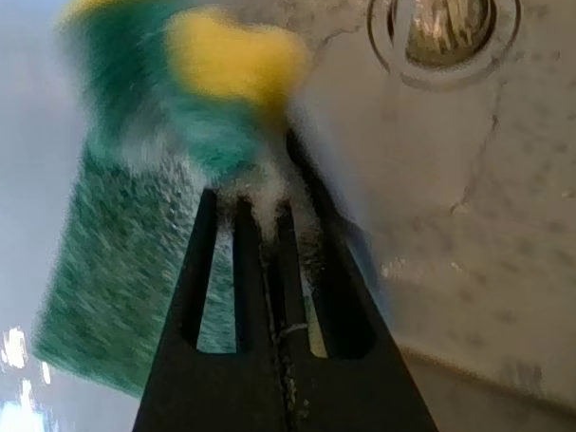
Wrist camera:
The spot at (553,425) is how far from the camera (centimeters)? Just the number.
45.9
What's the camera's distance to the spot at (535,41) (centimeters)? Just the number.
46.8
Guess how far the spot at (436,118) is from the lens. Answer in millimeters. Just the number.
481
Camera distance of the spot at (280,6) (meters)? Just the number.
0.503
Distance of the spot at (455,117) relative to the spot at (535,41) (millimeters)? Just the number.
76
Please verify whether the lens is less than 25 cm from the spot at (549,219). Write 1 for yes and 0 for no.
0
